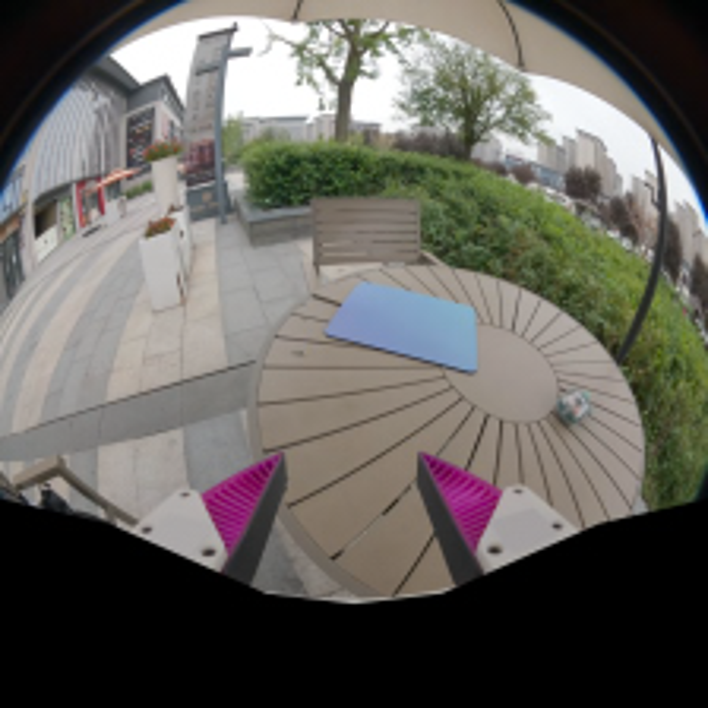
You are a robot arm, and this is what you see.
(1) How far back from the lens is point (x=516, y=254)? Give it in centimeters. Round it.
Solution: 175 centimeters
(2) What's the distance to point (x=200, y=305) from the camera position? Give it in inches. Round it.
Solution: 74 inches
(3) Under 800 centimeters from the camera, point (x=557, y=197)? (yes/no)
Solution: yes
